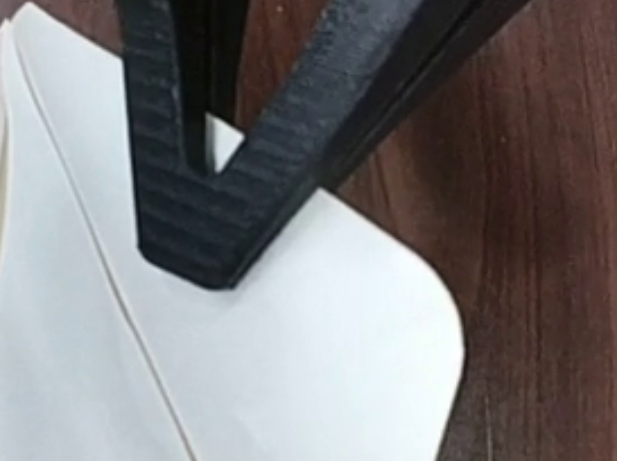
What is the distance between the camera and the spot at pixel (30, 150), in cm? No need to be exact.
13 cm from the camera.

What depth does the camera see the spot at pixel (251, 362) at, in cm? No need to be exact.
Its depth is about 11 cm.

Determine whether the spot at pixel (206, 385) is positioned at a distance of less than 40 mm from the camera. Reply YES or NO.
NO

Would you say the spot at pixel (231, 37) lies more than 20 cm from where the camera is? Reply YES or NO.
NO

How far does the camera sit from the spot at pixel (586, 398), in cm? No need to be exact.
Somewhere near 21 cm.

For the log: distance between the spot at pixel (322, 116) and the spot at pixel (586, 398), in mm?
Best guess: 155 mm.

